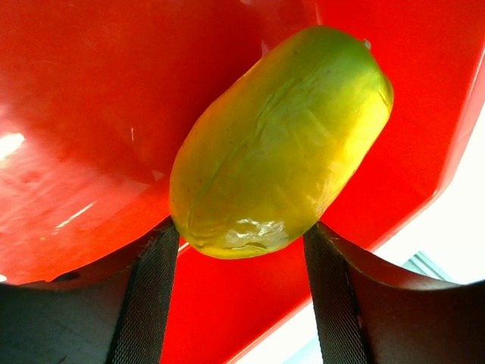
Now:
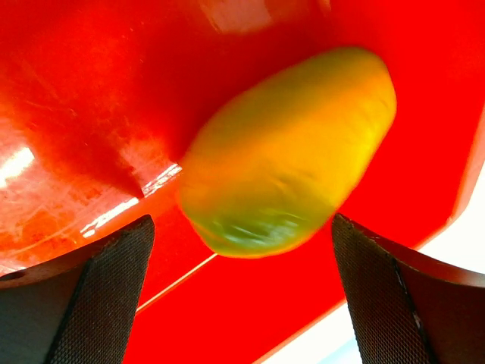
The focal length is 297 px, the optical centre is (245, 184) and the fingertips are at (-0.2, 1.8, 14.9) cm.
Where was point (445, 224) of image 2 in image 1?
[432, 197]
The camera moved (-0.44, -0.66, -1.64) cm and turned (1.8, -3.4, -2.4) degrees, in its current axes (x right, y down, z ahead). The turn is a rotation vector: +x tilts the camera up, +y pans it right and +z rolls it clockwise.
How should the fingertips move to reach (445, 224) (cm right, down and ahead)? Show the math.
In image 1: (432, 197)
Lens distortion: small
With the camera's turn undone = (432, 197) rotated by (-1.8, 3.4, 2.4) degrees = (457, 216)
Parallax in x = 457 − 445 = 12 px
Pixels from centre = 457 − 245 = 212 px
Depth = (focal length × move right − pixels from centre × move ahead) ÷ parallax = (297 × (-0.44) − 212 × (-1.64)) ÷ 12 = (-130.68 − (-347.68)) ÷ 12 = 217 ÷ 12 = 18.1 cm
Right of the camera ≈ 12.4 cm
Down from the camera ≈ 2.4 cm
From the fingertips = (right, down, depth) − fingertips = (12.4, 2.4, 18.1) − (-0.2, 1.8, 14.9) = (12.6, 0.6, 3.2) cm
Would closing now pinch that exact spot? no
